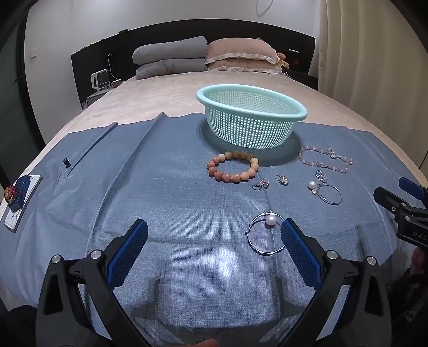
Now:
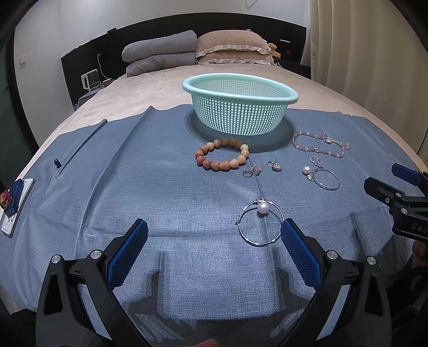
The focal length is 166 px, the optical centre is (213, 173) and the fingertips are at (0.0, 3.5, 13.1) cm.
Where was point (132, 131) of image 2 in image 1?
[144, 137]
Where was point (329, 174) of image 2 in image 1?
[333, 189]
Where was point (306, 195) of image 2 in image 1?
[310, 209]
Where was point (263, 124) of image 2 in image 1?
[273, 138]
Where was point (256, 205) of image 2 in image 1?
[264, 217]
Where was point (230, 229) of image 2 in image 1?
[240, 239]
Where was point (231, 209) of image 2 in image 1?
[241, 220]
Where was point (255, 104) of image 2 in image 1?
[267, 119]
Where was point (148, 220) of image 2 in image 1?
[161, 227]
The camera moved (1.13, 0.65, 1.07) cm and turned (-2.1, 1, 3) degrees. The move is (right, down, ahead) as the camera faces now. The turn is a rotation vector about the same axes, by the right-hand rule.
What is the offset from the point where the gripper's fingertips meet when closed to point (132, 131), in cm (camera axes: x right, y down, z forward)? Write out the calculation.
Match in image 1: (144, 137)
Lens distortion: too large to triangulate
Depth ≈ 27.3 cm
Right of the camera ≈ -15.1 cm
Down from the camera ≈ -7.9 cm
From the fingertips = (right, down, depth) - fingertips = (-15.1, -7.9, 27.3) - (0.0, 3.5, 13.1) = (-15.1, -11.4, 14.2) cm
Is that point where the fingertips would close? no
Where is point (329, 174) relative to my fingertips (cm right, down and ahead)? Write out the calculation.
Match in image 1: (333, 189)
Lens distortion: too large to triangulate
Depth ≈ 20.0 cm
Right of the camera ≈ 17.1 cm
Down from the camera ≈ 0.1 cm
From the fingertips = (right, down, depth) - fingertips = (17.1, 0.1, 20.0) - (0.0, 3.5, 13.1) = (17.1, -3.4, 6.9) cm
Is that point where the fingertips would close? no
